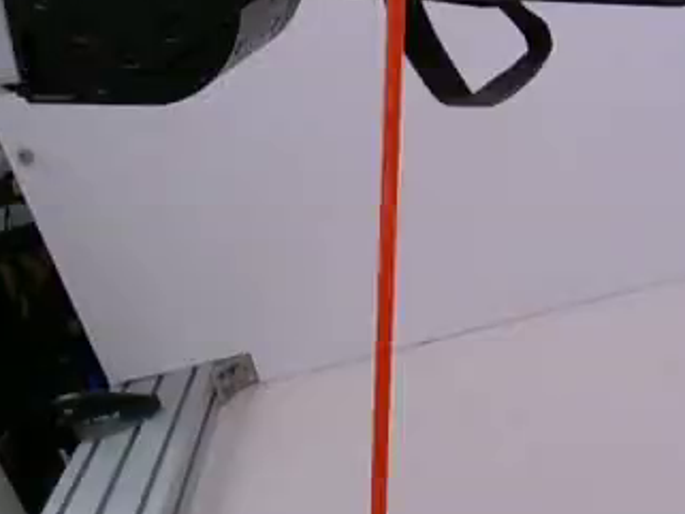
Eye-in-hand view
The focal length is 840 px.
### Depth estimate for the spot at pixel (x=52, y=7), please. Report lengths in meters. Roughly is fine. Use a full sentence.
The distance from the camera to the spot at pixel (x=52, y=7) is 0.22 m.

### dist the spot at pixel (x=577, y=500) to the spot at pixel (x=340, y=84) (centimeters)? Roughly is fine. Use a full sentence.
The spot at pixel (x=340, y=84) lies at a distance from the spot at pixel (x=577, y=500) of about 42 cm.

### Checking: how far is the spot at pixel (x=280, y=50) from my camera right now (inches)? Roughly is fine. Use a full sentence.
The distance between the lens and the spot at pixel (x=280, y=50) is 30 in.

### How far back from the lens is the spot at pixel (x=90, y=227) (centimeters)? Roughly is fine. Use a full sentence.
Along the camera's viewing axis, the spot at pixel (x=90, y=227) is 84 cm out.

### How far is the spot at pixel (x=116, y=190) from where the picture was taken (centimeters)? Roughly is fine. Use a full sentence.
The spot at pixel (x=116, y=190) is at a depth of 82 cm.

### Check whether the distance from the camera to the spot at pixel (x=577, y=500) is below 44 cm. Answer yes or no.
No

